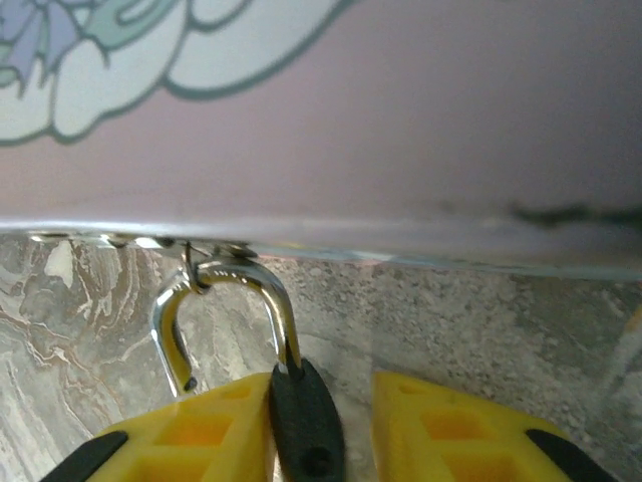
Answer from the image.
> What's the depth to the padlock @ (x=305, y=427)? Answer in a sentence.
The padlock @ (x=305, y=427) sits about 8.0cm away.
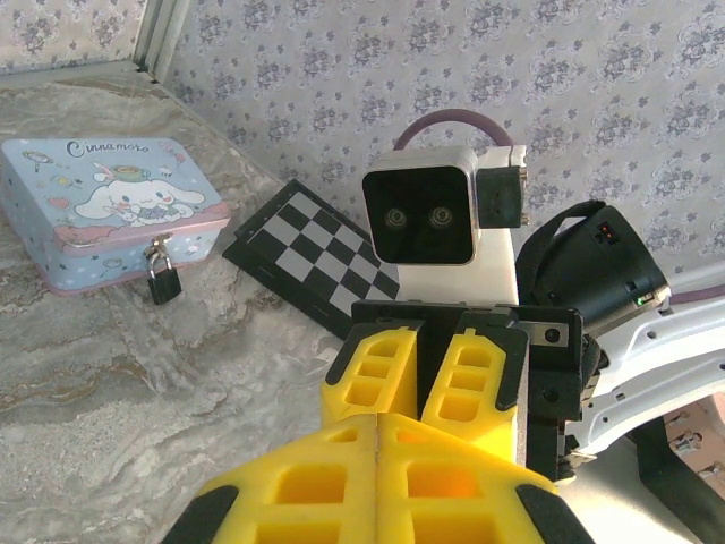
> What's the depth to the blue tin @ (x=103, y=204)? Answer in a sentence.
The blue tin @ (x=103, y=204) sits about 40.2cm away.
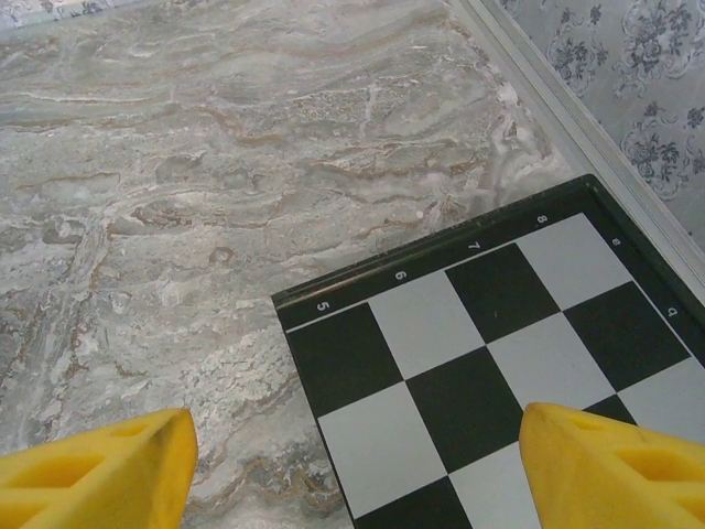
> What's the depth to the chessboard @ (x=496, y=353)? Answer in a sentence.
The chessboard @ (x=496, y=353) sits about 18.8cm away.
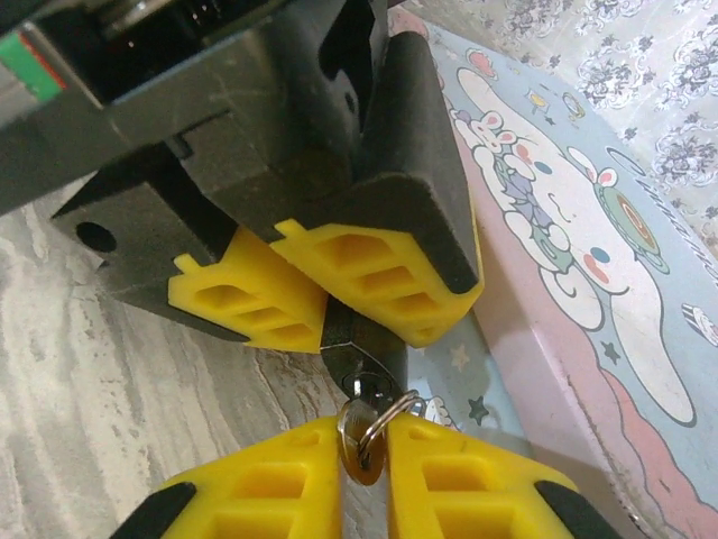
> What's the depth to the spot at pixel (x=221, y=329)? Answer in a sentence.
The spot at pixel (x=221, y=329) sits about 9.0cm away.
